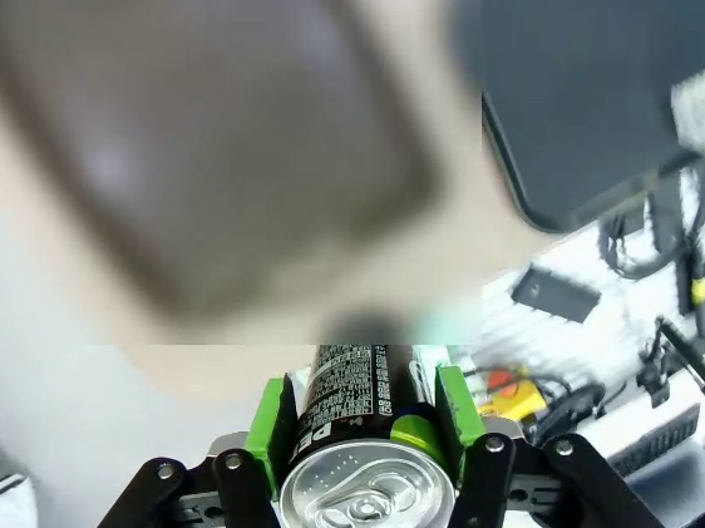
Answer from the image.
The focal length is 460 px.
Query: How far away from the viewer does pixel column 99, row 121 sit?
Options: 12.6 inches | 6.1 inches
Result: 12.6 inches
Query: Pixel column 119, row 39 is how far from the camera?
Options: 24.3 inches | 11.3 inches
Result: 11.3 inches
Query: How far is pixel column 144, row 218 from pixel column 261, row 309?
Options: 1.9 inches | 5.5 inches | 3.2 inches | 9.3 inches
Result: 5.5 inches
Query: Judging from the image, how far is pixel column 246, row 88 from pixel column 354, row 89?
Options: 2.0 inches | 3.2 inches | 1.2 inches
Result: 3.2 inches
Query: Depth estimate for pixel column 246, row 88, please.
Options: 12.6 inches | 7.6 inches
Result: 12.6 inches
